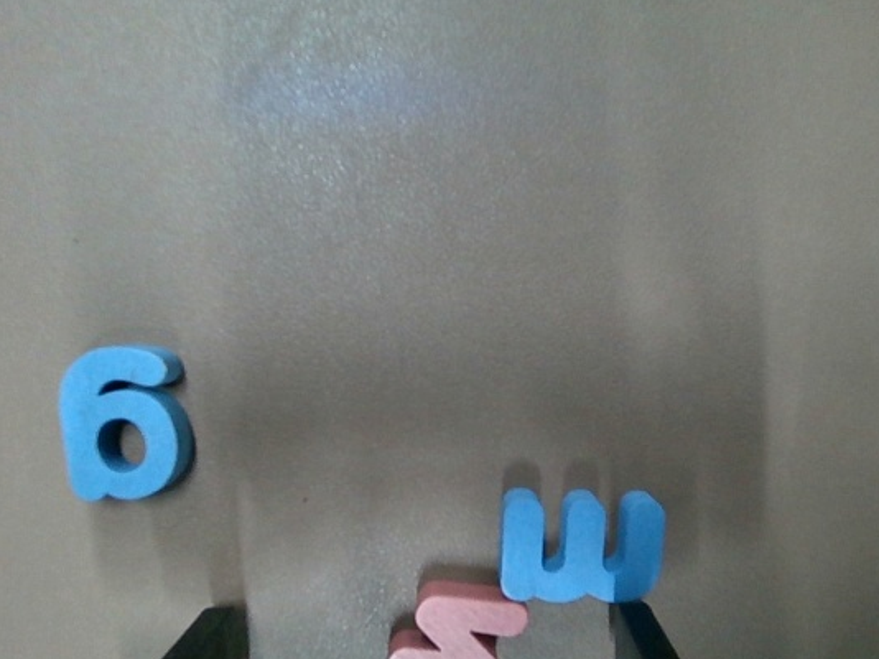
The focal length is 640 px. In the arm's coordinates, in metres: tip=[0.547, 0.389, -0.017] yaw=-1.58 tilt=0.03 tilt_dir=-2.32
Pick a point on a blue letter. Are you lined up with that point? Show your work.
Blue letter: at (102, 396)
Spot straight below the gripper: (429, 613)
Error right in the image ≈ -0.066 m
Error up in the image ≈ 0.061 m
Image right, in the arm's axes = (cos(yaw), sin(yaw)) = (cos(-1.58), sin(-1.58)) = (-0.009, -1.000)
Image up, in the arm's axes = (-sin(yaw), cos(yaw)) = (1.000, -0.009)
Move = error right × image right + error up × image up = -0.066 × (-0.009, -1.000) + 0.061 × (1.000, -0.009) = (0.062, 0.065) m
Goal = tip + move = (0.547, 0.389) + (0.062, 0.065) = (0.609, 0.454) m
Distance to move = √(0.062² + 0.065²) = 0.090 m
Lined up (within 0.02 m)? 0.090 ≥ 0.02, so no
